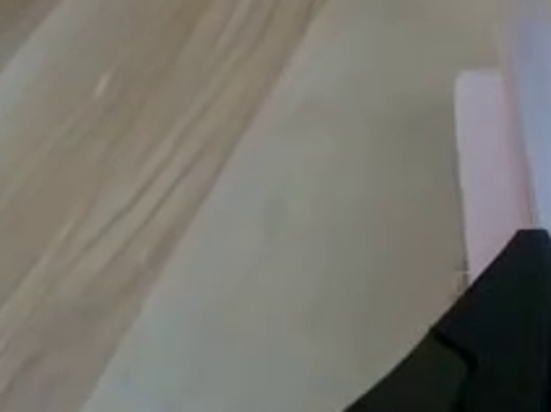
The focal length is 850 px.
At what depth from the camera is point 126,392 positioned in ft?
0.44

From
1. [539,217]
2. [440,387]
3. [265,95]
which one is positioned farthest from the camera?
[265,95]

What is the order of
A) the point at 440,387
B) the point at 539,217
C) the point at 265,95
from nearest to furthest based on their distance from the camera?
the point at 440,387, the point at 539,217, the point at 265,95

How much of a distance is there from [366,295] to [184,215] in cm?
3.3

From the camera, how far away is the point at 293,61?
0.515ft

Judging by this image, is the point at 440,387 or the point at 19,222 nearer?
the point at 440,387

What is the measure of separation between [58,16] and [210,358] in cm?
7.1

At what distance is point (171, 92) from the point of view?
15.6 centimetres

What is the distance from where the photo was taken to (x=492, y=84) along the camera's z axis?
0.487ft

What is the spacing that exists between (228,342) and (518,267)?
0.06 meters

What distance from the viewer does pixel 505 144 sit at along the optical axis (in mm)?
142

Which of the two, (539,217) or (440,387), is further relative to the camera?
(539,217)

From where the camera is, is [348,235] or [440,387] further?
[348,235]

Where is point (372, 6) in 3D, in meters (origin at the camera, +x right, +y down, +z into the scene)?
(0.018, -0.038, 0.161)

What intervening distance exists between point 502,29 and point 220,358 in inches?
3.09

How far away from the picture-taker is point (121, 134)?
153mm

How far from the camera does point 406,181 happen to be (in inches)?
5.68

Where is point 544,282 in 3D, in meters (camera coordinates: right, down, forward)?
(0.027, 0.008, 0.084)

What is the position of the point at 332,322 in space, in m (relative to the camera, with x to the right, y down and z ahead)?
(0.009, 0.018, 0.135)

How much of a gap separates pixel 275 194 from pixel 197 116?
21 millimetres

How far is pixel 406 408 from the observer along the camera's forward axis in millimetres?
63

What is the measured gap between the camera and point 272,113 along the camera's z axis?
0.15 metres
